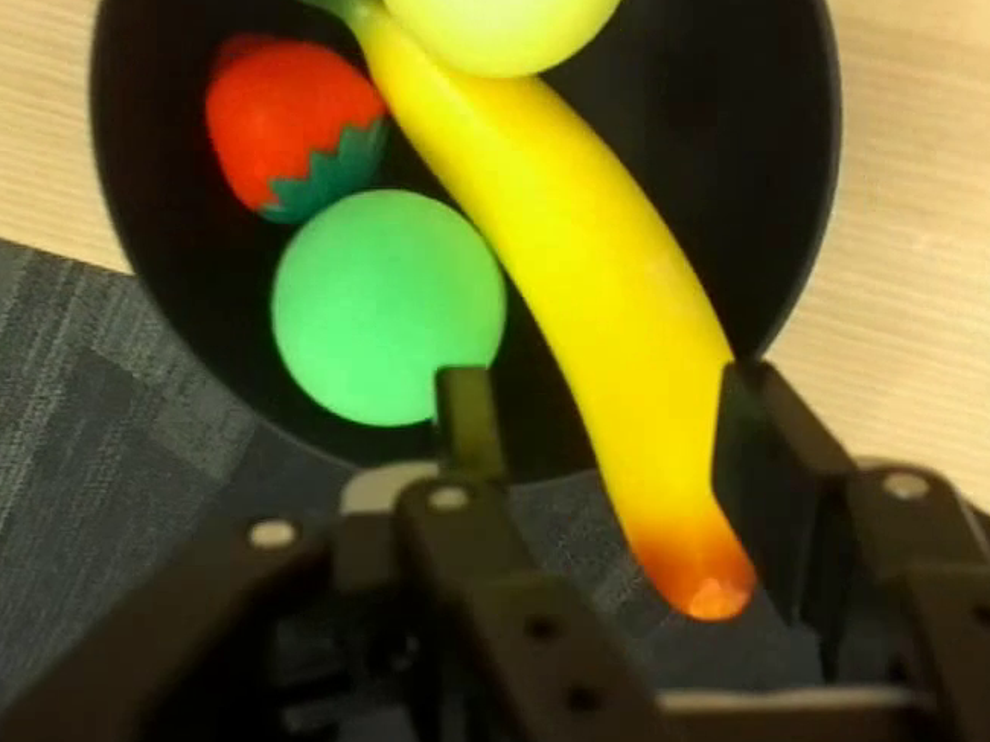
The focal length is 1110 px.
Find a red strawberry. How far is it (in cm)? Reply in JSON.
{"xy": [281, 110], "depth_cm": 28.7}
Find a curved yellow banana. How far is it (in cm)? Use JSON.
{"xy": [594, 238], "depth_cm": 24.9}
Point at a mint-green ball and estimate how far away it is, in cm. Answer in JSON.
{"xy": [386, 302], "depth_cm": 27.3}
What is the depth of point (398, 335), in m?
0.27
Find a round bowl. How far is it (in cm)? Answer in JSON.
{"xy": [740, 148], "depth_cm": 27.8}
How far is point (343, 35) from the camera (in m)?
0.31
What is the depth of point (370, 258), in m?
0.27
